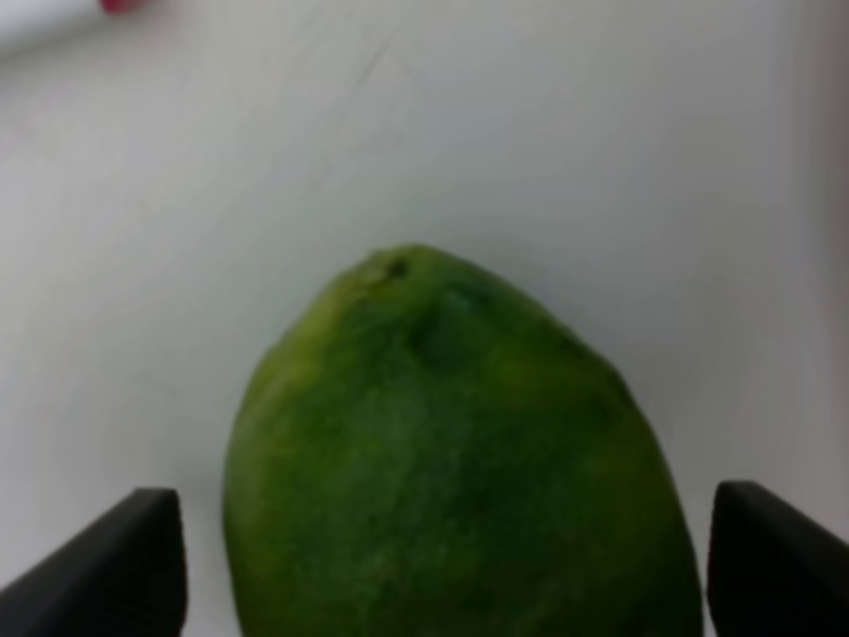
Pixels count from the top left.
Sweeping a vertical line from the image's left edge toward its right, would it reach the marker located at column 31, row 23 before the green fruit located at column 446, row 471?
yes
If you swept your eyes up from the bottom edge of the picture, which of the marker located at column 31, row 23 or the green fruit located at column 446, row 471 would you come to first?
the green fruit
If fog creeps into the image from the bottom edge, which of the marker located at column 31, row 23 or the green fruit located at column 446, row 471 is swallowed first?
the green fruit
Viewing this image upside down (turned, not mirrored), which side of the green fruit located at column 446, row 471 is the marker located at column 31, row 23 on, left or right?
right
